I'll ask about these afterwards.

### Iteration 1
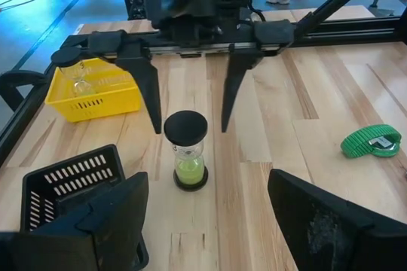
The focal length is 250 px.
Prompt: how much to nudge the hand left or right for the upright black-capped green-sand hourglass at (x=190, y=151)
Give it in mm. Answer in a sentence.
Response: I'd say 10 millimetres to the left.


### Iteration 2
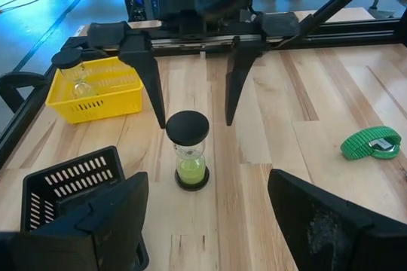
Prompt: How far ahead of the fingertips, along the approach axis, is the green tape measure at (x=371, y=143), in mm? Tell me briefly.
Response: Approximately 203 millimetres.


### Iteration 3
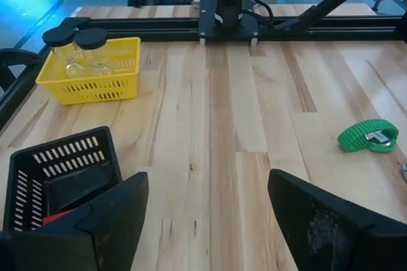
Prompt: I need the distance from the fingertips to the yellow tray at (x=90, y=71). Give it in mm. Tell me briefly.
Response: About 359 millimetres from the yellow tray at (x=90, y=71).

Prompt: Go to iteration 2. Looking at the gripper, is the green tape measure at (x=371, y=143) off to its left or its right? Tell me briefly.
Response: Looks like right.

